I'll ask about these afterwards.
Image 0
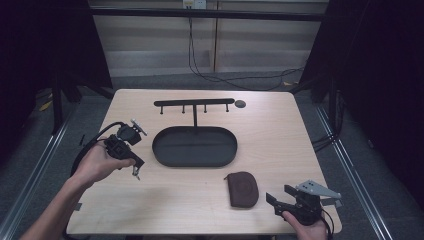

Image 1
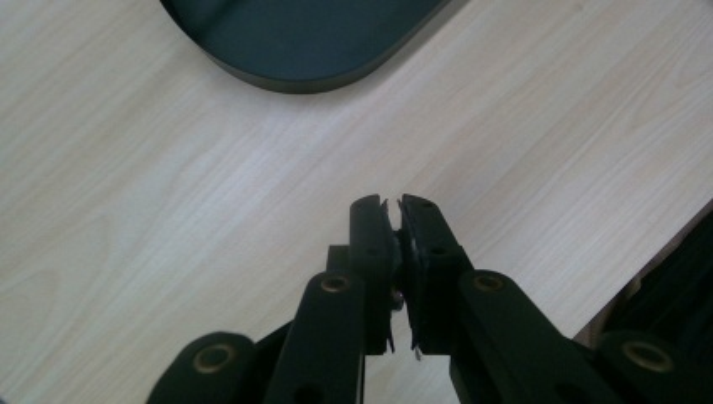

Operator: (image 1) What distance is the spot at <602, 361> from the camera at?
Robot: 5.6 cm.
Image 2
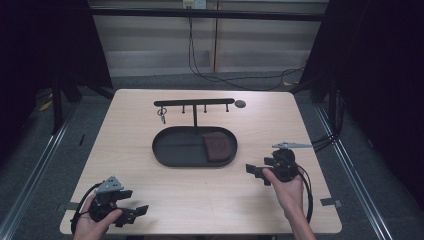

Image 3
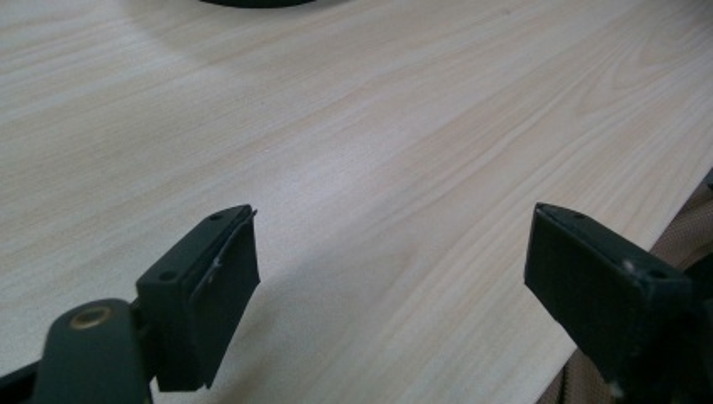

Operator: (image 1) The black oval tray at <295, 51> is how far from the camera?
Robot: 21.0 cm.
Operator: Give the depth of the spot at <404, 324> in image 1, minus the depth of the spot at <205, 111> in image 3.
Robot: 6.9 cm.
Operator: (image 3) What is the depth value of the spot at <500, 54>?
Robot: 21.2 cm.
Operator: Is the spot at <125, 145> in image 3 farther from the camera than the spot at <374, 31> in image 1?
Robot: Nope.
